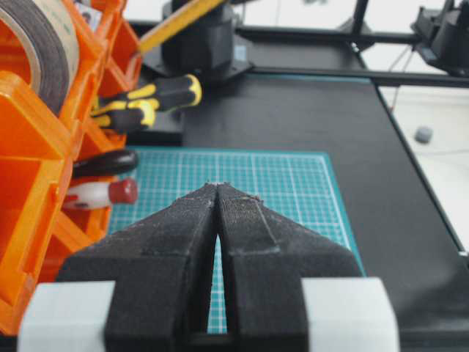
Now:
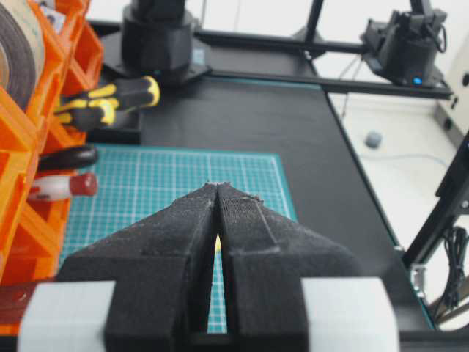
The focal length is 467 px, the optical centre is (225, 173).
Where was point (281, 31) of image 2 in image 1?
[325, 23]
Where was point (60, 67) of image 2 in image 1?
[96, 66]
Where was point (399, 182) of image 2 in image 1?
[452, 179]
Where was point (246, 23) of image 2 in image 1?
[287, 18]
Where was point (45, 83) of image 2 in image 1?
[80, 85]
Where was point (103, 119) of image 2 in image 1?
[143, 121]
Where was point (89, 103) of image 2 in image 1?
[128, 105]
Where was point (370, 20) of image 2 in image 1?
[422, 7]
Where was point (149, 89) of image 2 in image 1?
[191, 88]
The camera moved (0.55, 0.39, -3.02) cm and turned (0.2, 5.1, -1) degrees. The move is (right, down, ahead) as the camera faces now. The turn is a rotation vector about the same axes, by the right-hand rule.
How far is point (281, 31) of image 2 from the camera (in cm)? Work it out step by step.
Match in image 1: (325, 23)
Lens distortion: small
Without the rotation = (325, 23) rotated by (-0.2, -5.1, 1) degrees = (285, 28)
Disparity in x = 285 - 281 = 4 px, too small to triangulate
Estimated depth ≈ 206.2 cm
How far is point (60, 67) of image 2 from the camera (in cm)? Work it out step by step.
Match in image 1: (96, 66)
Lens distortion: small
Without the rotation = (96, 66) rotated by (-0.2, -5.1, 1) degrees = (52, 62)
Disparity in x = 52 - 60 = -8 px, too small to triangulate
Estimated depth ≈ 32.5 cm
